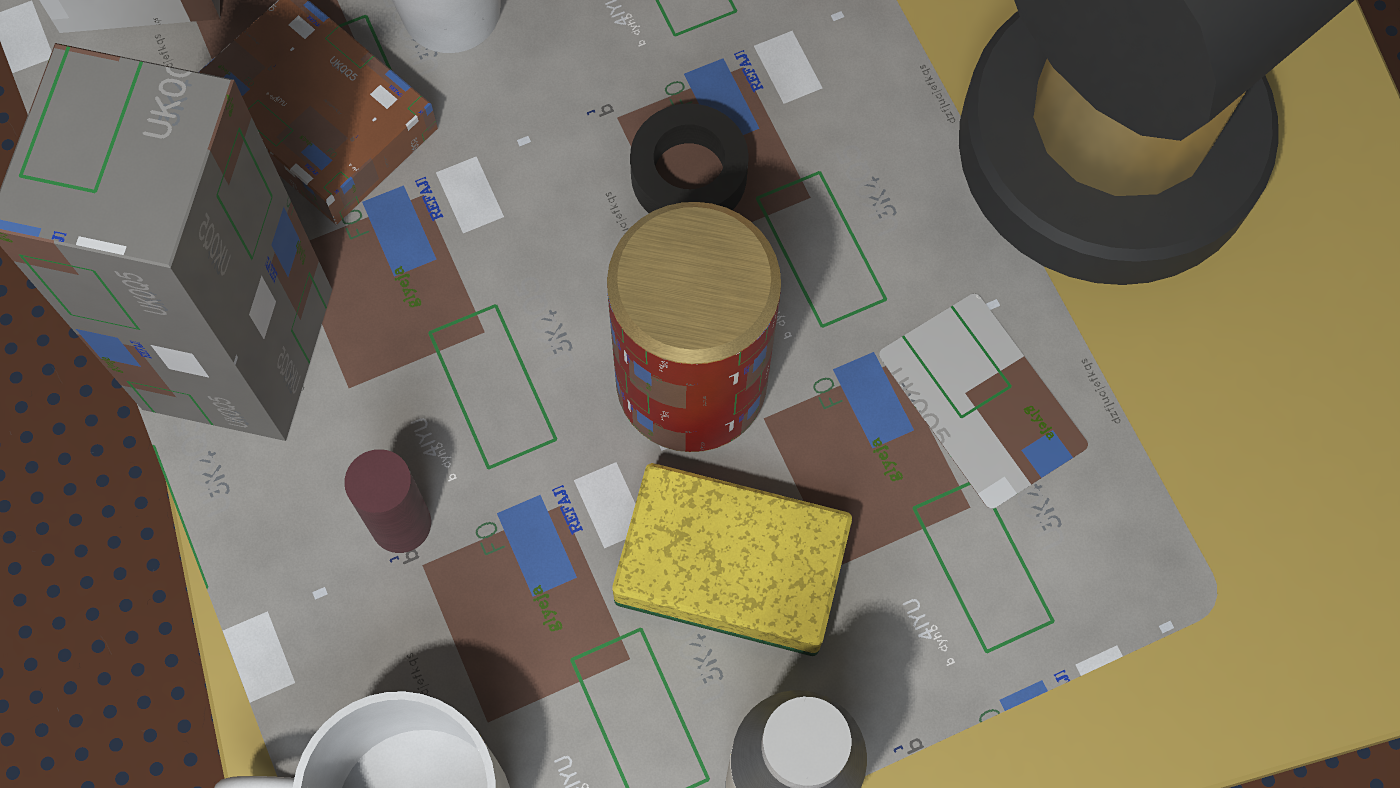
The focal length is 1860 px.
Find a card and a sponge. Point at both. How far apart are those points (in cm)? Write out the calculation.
Card: at (983, 400), depth ≈ 81.7 cm
Sponge: at (732, 559), depth ≈ 76.5 cm
Offset in the image plane ≈ 12.9 cm
Depth offset = 81.7 − 76.5 = 5.2 cm
Distance = √(offset in the image plane² + depth offset²) = √(12.9² + 5.2²) = 13.9 cm
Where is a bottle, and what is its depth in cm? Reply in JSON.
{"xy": [797, 745], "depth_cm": 63.2}
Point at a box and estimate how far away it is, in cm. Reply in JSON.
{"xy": [166, 239], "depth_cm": 62.5}
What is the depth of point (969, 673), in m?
0.779
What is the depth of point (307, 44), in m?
0.840
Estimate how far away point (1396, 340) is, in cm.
82.9
